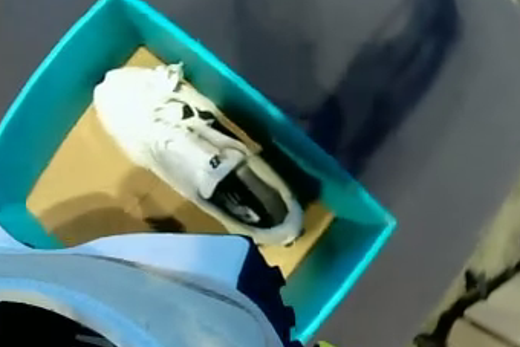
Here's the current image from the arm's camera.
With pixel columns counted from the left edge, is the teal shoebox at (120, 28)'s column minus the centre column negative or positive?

negative

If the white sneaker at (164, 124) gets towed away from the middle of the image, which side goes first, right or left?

left

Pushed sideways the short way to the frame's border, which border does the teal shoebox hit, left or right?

left

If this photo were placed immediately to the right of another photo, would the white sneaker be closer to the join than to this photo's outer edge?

yes

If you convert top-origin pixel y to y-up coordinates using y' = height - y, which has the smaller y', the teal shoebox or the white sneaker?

the white sneaker

